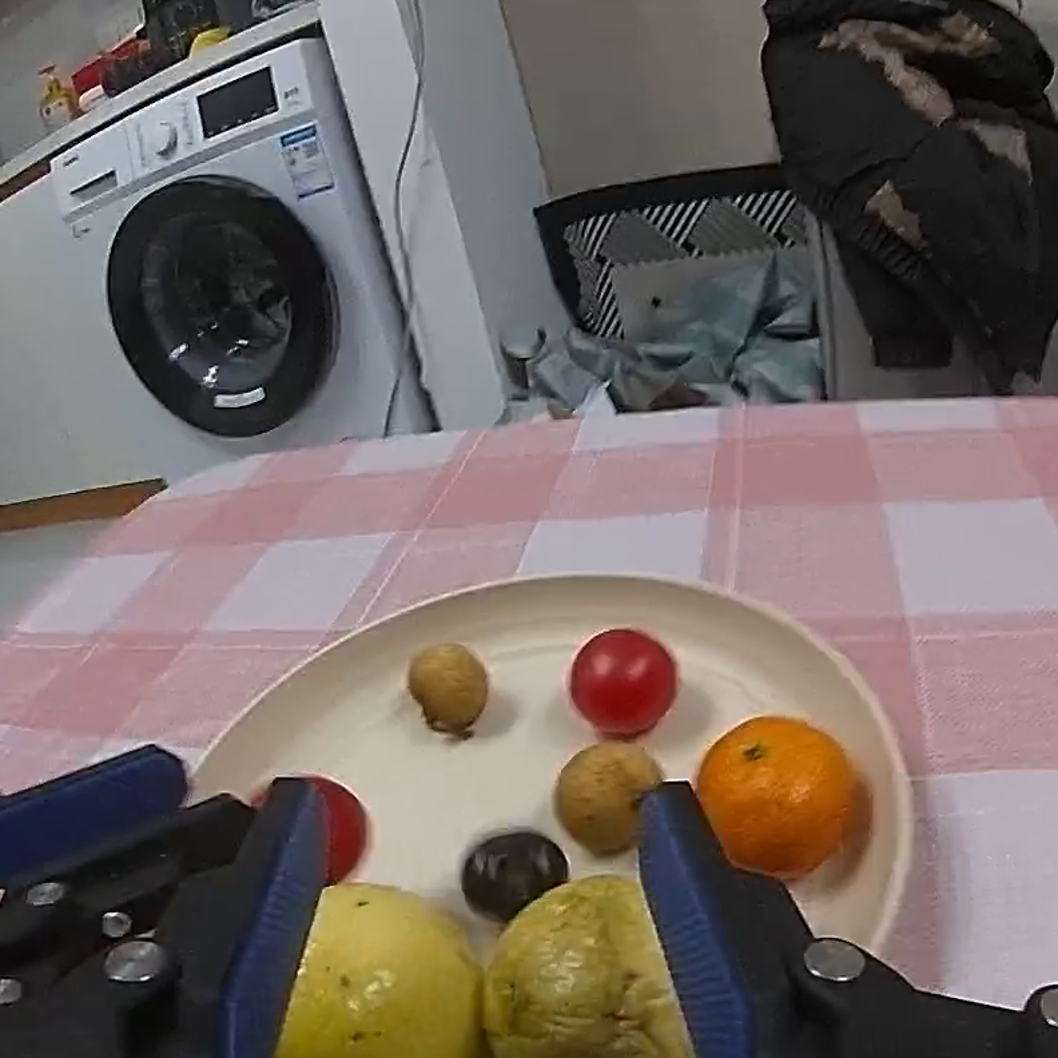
which way should the cream plate near x=343, y=716 move sideways to be horizontally centered in the image? one word please.
Answer:
Right
When the large yellow-green fruit near x=380, y=1035 is the comparison point, does the red tomato near x=625, y=680 sit farther from the camera or closer to it?
Answer:
Farther
The cream plate near x=343, y=716 is where the red tomato near x=625, y=680 has to end up. Which way does it move, left or right?
Answer:
Left
With respect to the picture, does the red tomato near x=625, y=680 head down or up to reach the large yellow-green fruit near x=380, y=1035?
Answer:
Down
Relative to the large yellow-green fruit near x=380, y=1035, where is the dark purple fruit near x=513, y=866 along the camera's left/right, up/down and forward/back axes?
Answer:
3 cm right; 1 cm up; 6 cm forward
Is the cream plate near x=343, y=716 closer to the camera than the large yellow-green fruit near x=380, y=1035? Answer closer if so, farther if not.
Answer:
Farther
Is the red tomato near x=625, y=680 narrower than 2 cm or not?
Answer:
No
Which direction in the image, down or up, should the large yellow-green fruit near x=380, y=1035 be moved toward the cream plate near x=343, y=716?
Answer:
Up
